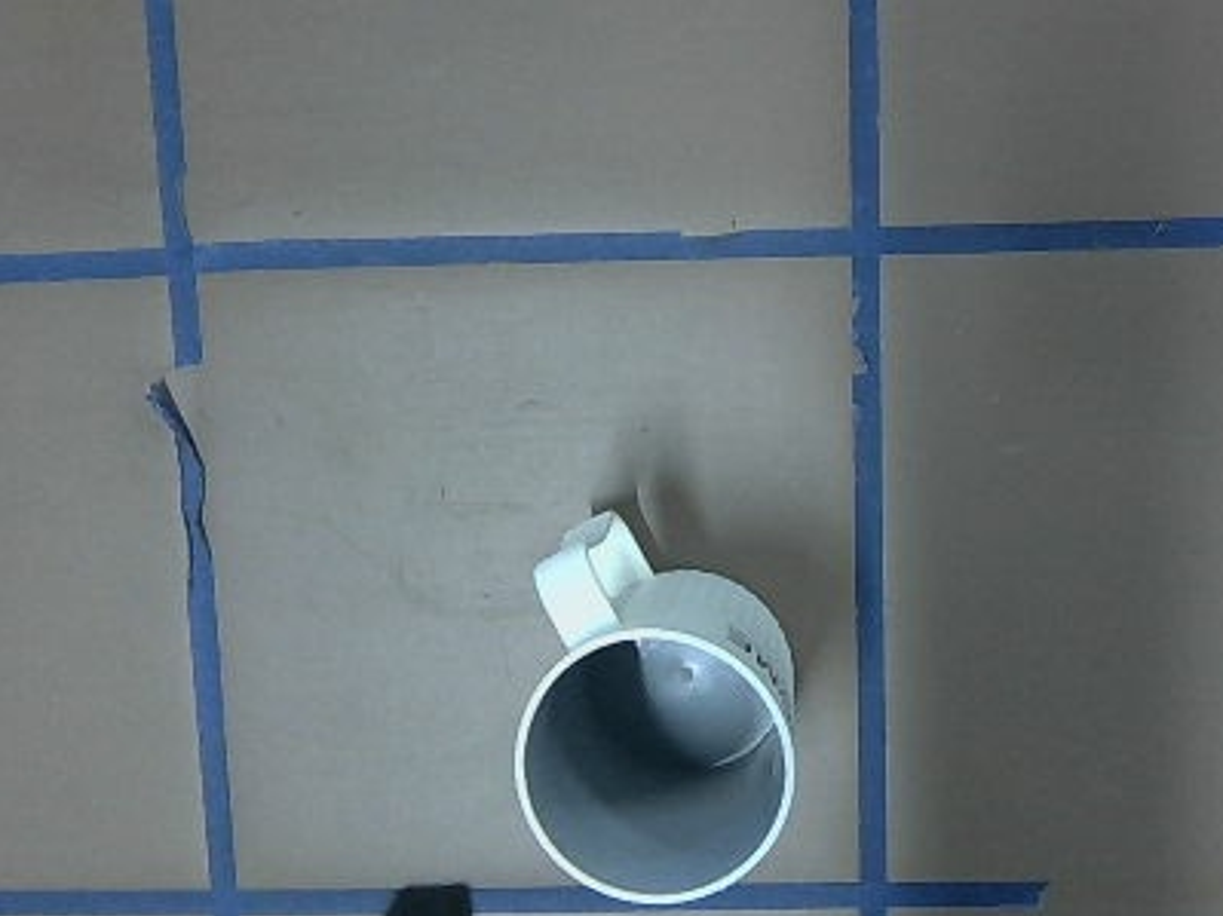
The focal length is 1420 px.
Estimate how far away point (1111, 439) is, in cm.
49.3
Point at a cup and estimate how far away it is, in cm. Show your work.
Position in the image: (651, 752)
Opposite edges: (640, 903), (676, 571)
Size in pixels = √((676 - 640)² + (903 - 571)²) = 334 px
Physical size ≈ 10.9 cm
Depth = focal length × physical size / size in pixels = 1420 × 10.9 / 334 = 46.3 cm
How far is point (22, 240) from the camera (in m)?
0.490
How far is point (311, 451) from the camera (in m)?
0.498
